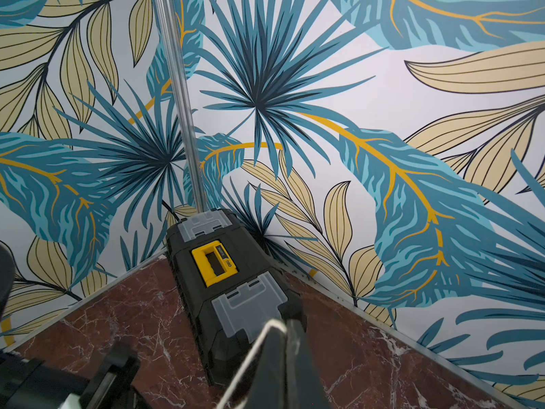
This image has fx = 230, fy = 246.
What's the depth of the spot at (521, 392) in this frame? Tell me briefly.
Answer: Roughly 474 mm.
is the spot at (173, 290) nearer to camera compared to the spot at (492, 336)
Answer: No.
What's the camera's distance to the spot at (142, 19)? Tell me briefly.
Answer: Estimated at 616 mm.
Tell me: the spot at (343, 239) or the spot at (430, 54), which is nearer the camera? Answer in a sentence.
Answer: The nearer one is the spot at (430, 54).
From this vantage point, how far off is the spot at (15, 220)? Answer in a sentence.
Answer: It's 560 mm away.
